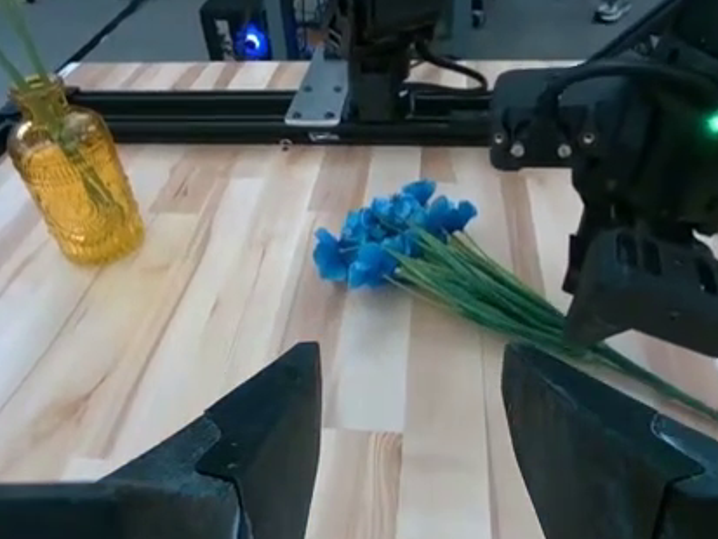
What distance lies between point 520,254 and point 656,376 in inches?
4.99

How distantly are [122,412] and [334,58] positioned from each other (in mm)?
443

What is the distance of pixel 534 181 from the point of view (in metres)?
0.47

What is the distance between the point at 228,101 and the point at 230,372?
330 mm

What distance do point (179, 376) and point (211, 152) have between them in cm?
26.3

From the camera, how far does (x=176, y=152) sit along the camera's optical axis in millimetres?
537

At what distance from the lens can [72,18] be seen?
3388 millimetres

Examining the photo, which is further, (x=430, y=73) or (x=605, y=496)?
(x=430, y=73)

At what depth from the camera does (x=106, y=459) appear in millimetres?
301

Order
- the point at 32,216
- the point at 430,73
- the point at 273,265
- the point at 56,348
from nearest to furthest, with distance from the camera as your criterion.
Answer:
the point at 56,348
the point at 273,265
the point at 32,216
the point at 430,73

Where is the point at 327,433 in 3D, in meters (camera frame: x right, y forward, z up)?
(-0.017, 0.305, -0.089)

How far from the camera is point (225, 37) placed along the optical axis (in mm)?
1984

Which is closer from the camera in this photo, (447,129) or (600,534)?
(600,534)

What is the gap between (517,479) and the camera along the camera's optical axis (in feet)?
0.92

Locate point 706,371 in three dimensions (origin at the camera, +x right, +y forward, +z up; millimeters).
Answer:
(201, 322, -59)

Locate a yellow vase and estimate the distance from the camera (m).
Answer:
(73,174), 0.376 m

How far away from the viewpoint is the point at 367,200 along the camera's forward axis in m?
0.46

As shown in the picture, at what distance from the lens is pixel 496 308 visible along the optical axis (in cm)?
35.0
